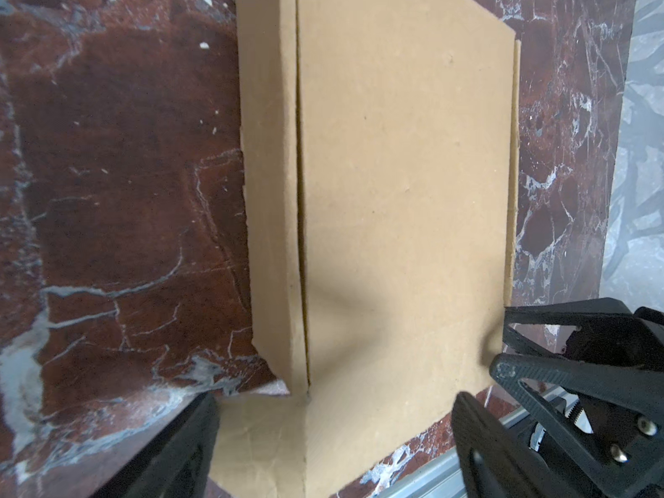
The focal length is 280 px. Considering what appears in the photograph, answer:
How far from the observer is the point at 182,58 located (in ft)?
0.376

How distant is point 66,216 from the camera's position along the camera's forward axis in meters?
0.100

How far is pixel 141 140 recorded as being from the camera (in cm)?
10.9

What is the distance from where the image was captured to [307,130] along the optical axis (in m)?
0.093

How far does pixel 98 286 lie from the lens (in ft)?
0.348

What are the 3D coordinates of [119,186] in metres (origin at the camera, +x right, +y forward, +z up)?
(-0.080, 0.107, 0.022)

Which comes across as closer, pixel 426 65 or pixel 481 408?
pixel 481 408

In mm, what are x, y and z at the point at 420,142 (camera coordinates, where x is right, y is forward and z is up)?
(39, 124, 44)

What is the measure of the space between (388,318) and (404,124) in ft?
0.252

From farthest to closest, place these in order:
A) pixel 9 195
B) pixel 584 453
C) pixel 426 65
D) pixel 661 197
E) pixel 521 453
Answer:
pixel 661 197 → pixel 584 453 → pixel 426 65 → pixel 9 195 → pixel 521 453

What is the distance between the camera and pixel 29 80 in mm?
92

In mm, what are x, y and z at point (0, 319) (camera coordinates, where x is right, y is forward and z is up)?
(-107, 93, -21)

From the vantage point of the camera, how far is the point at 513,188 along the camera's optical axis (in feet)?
0.567

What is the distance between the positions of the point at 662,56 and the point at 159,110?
0.802 metres

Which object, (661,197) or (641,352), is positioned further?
(661,197)

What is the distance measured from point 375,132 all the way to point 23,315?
0.136 meters

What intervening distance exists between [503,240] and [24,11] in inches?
8.94

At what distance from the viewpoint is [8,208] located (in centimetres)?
9.2

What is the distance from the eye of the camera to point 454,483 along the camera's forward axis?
263 mm

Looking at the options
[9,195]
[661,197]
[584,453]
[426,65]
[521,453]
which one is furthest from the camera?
[661,197]

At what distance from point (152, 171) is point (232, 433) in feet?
0.325

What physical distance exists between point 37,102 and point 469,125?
0.175 meters

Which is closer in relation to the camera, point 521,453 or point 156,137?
point 521,453
